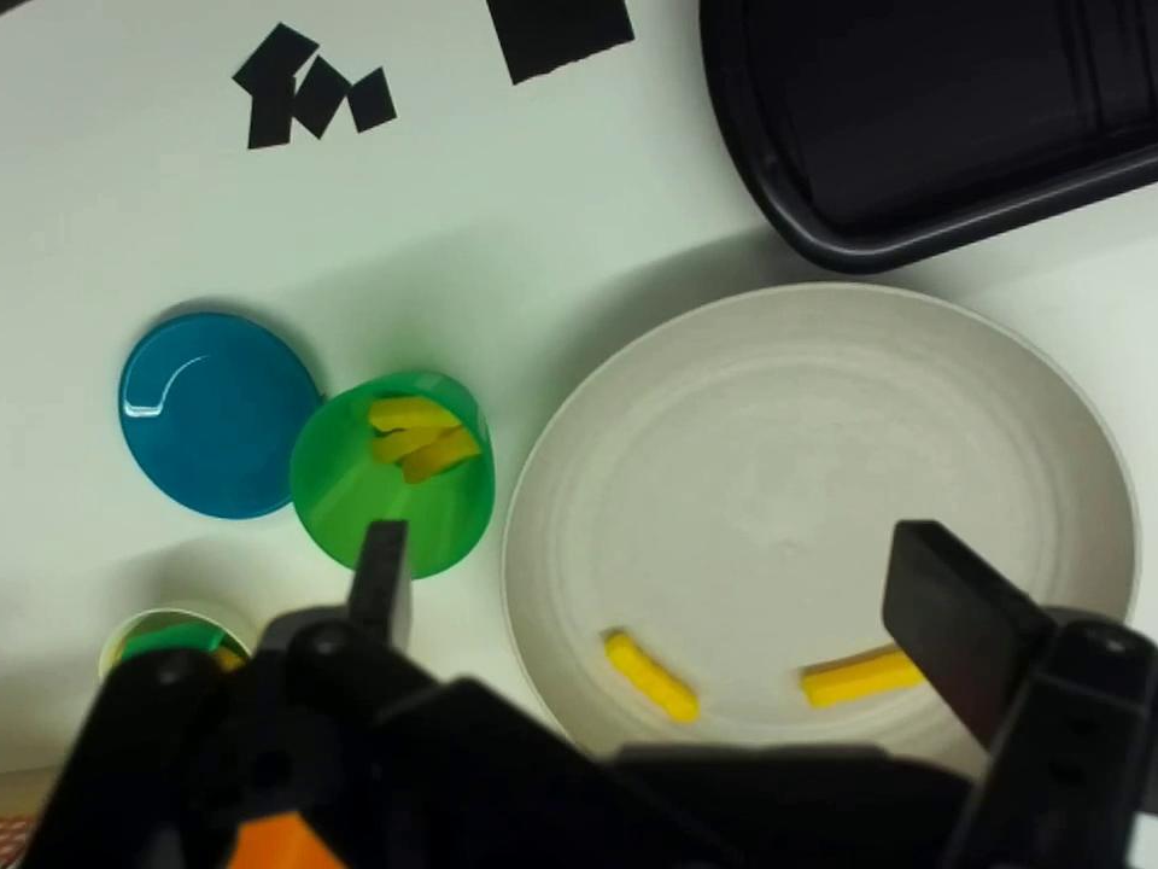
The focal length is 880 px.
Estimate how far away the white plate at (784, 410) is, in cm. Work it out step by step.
Physical size ≈ 24.6 cm
Opposite edges: (512, 504), (1137, 543)
Apparent size = √((1137 − 512)² + (543 − 504)²) = 626 px
Distance = focal length × physical size ÷ apparent size = 880 × 24.6 ÷ 626 = 34.6 cm
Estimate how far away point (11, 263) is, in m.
0.403
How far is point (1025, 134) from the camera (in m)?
0.331
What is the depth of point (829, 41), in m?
0.329
